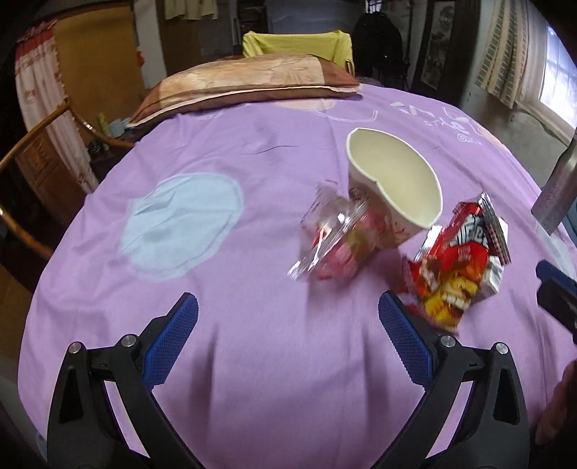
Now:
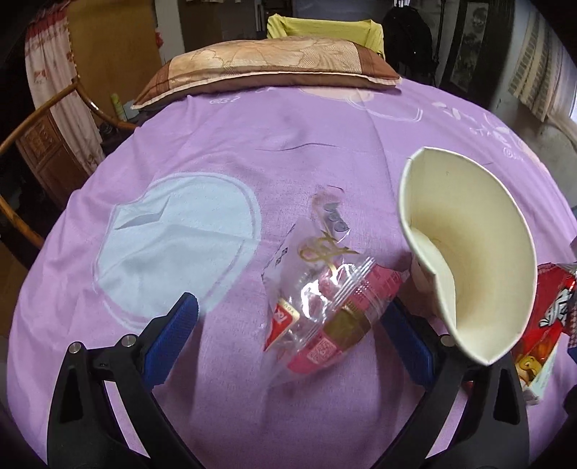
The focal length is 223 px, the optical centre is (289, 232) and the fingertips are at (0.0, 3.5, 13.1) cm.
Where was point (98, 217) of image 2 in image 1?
[116, 209]
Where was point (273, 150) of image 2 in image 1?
[251, 154]
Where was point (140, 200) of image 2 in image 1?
[151, 195]
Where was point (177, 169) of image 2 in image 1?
[178, 172]
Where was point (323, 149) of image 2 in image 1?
[289, 149]
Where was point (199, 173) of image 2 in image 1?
[196, 173]
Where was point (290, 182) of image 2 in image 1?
[263, 173]
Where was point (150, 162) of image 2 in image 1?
[155, 167]
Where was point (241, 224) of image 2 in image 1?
[230, 202]
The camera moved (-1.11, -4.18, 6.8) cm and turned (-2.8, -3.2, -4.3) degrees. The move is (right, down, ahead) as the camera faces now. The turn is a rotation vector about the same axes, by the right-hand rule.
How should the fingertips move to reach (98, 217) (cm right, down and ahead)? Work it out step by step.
In image 1: (116, 209)
Lens distortion: too large to triangulate
Depth by eye ≈ 17.0 cm
Right of the camera ≈ -20.1 cm
Down from the camera ≈ -1.5 cm
Offset = (right, down, depth) - fingertips = (-20.1, -1.5, 17.0) - (0.0, 3.5, 13.1) = (-20.1, -5.0, 3.9) cm
Between the fingers? no
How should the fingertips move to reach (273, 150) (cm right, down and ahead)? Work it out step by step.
In image 1: (251, 154)
Lens distortion: too large to triangulate
Depth by eye ≈ 22.4 cm
Right of the camera ≈ -1.7 cm
Down from the camera ≈ -8.6 cm
Offset = (right, down, depth) - fingertips = (-1.7, -8.6, 22.4) - (0.0, 3.5, 13.1) = (-1.7, -12.1, 9.3) cm
Between the fingers? no
